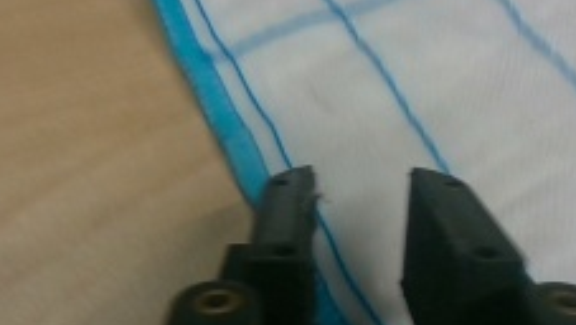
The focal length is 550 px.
Query: How far apart are the spot at (288, 130) and the spot at (150, 3) in real space, point to point, in centimetres? No need to be exact. Write numbers in words.
Result: five centimetres
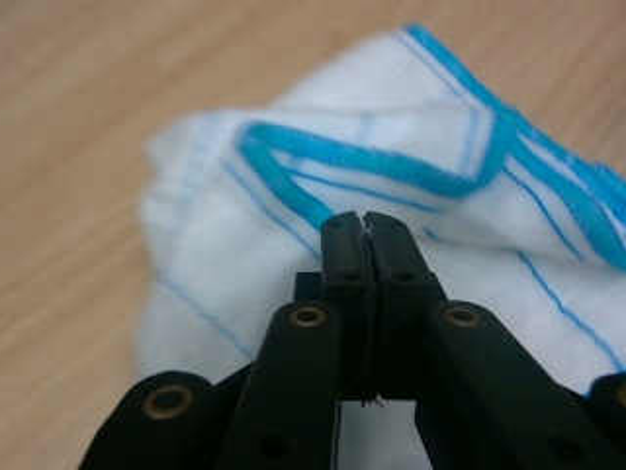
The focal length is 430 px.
Query: How far apart are the spot at (61, 425) and the spot at (75, 322) in real space, point to point, in centimetres? No need to be exact. Write numbers in words.
Result: four centimetres
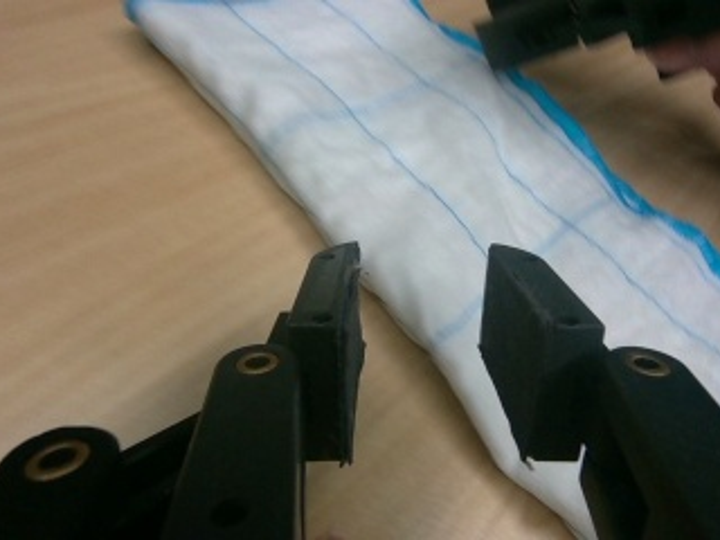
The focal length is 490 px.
Query: How far apart are the spot at (637, 307) and the spot at (590, 167) in real space, point to point, in centimetres? No need to be exact. Write numbers in words.
Result: seven centimetres
